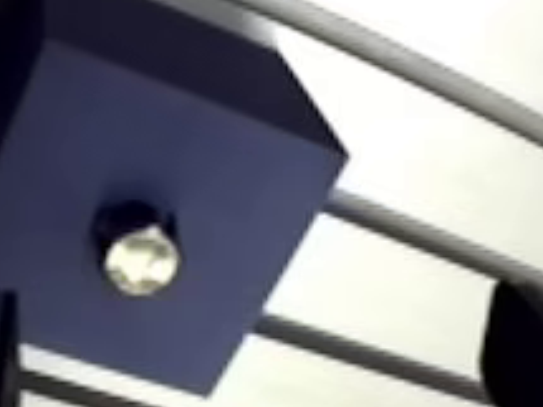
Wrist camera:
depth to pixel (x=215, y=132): 0.21 m
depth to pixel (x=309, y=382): 0.34 m
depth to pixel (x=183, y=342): 0.24 m
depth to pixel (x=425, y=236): 0.33 m
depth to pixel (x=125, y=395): 0.33 m
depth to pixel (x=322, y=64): 0.29 m
